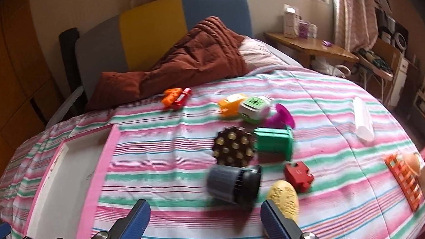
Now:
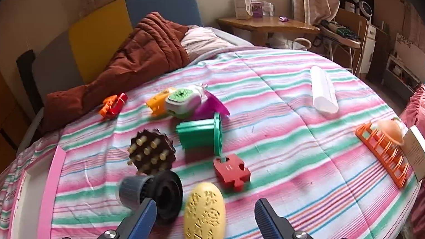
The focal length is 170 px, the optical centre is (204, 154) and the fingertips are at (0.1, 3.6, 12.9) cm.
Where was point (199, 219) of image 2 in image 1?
[282, 208]
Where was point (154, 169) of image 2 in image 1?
[234, 163]
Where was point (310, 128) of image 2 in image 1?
[353, 150]
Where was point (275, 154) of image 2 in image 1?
[328, 167]
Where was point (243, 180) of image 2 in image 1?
[309, 183]
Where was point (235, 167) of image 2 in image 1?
[303, 172]
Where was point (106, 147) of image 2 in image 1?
[173, 135]
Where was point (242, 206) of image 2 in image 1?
[306, 204]
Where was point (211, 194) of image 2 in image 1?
[290, 190]
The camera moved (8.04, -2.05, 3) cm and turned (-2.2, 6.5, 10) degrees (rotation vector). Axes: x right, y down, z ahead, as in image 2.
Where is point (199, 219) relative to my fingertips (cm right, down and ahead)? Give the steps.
Match in image 1: (282, 208)
Lens distortion: too large to triangulate
Depth by eye: about 15.1 cm
Right of the camera: about -0.5 cm
Down from the camera: about 6.1 cm
Offset = (right, down, depth) - fingertips = (-0.5, 6.1, 15.1) - (0.1, 3.6, 12.9) = (-0.6, 2.5, 2.2) cm
Between the fingers? no
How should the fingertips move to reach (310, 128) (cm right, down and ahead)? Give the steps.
Match in image 1: (353, 150)
Lens distortion: too large to triangulate
Depth by eye: about 22.9 cm
Right of the camera: about 16.7 cm
Down from the camera: about -4.1 cm
Offset = (right, down, depth) - fingertips = (16.7, -4.1, 22.9) - (0.1, 3.6, 12.9) = (16.6, -7.7, 10.0) cm
Between the fingers? no
